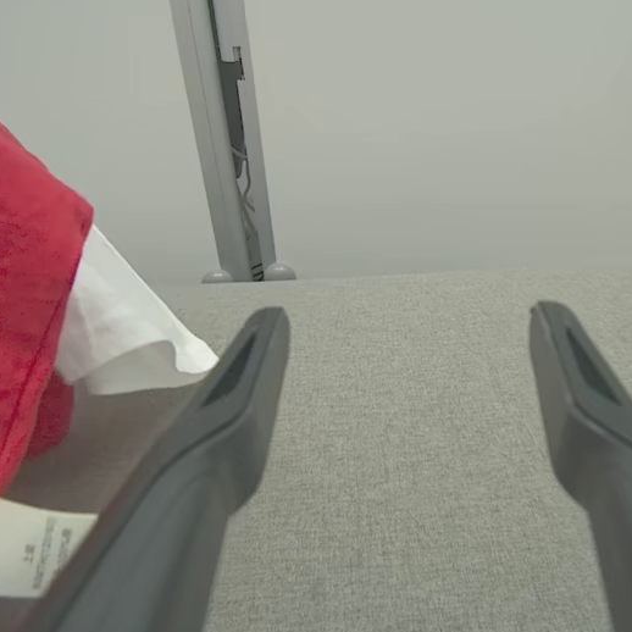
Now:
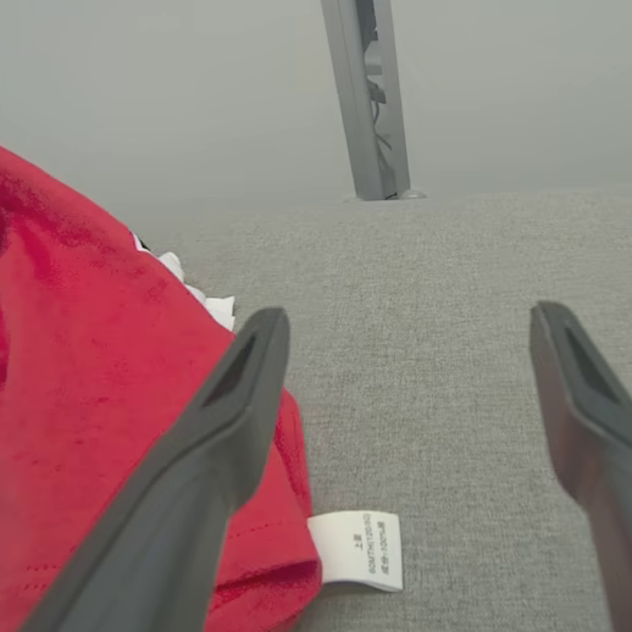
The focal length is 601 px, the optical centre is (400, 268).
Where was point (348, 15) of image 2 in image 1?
[212, 94]
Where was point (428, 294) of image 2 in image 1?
hidden
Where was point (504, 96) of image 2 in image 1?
[365, 178]
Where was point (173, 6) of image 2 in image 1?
[28, 74]
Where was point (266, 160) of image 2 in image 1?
[125, 230]
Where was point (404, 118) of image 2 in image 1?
[268, 194]
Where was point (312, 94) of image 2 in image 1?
[175, 167]
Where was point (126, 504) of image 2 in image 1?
on the gripper
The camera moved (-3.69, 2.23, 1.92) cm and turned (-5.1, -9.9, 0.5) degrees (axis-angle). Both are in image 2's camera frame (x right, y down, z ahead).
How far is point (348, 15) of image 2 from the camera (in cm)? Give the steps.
In image 1: (212, 94)
Lens distortion: small
Corrected for the turn = (212, 94) rotated by (5.1, 9.9, -0.5) degrees = (316, 43)
Disparity in x = 316 - 348 = -32 px
Pixels from centre = 316 - 400 = -84 px
Depth = (focal length · move right - pixels from centre · move ahead) / disparity = (601 · (-3.69) - (-84) · 1.92) / (-32) = (-2217.69 - (-161.28)) / (-32) = -2056.41 / (-32) = 64.3 cm
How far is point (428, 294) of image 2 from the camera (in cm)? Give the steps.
In image 1: hidden, so can't triangulate
Depth ≈ 30.8 cm
